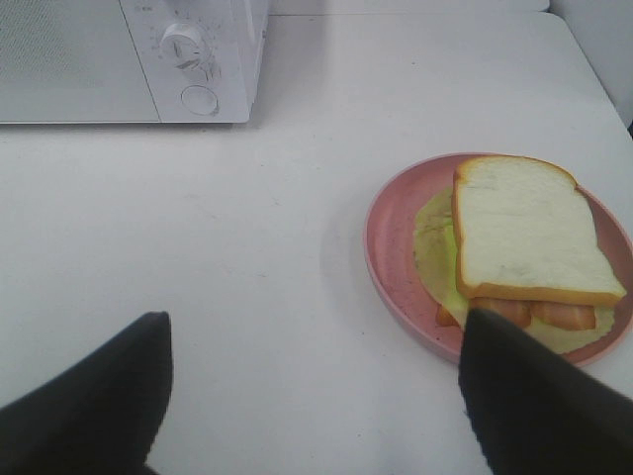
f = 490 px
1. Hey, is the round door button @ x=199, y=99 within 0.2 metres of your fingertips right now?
No.
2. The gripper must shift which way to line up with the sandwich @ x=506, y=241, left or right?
Right.
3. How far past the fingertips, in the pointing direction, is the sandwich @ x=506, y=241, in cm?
23.5 centimetres.
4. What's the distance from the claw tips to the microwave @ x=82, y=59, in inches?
17.5 inches.
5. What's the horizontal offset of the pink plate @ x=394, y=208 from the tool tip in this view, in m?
Right by 0.078 metres.
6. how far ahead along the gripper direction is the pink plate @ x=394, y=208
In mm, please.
320 millimetres.
